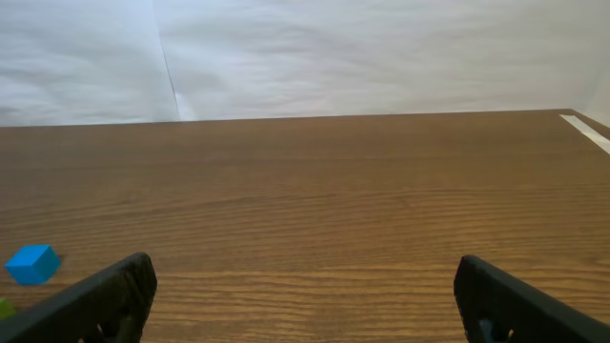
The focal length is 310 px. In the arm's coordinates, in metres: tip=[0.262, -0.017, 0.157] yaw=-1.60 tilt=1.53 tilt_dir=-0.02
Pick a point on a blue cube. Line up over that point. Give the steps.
Blue cube: at (34, 264)
Where the gripper would land: below the image
Error right in the image ≈ -0.267 m
Error up in the image ≈ 0.137 m
Image right, in the arm's axes = (cos(yaw), sin(yaw)) = (cos(-1.60), sin(-1.60)) = (-0.029, -1.000)
Image up, in the arm's axes = (-sin(yaw), cos(yaw)) = (1.000, -0.029)
Move = error right × image right + error up × image up = -0.267 × (-0.029, -1.000) + 0.137 × (1.000, -0.029) = (0.145, 0.263) m
Goal = tip + move = (0.262, -0.017) + (0.145, 0.263) = (0.407, 0.246) m
Distance to move = √(0.145² + 0.263²) = 0.300 m
Lined up already (within 0.02 m)? 0.300 ≥ 0.02, so no
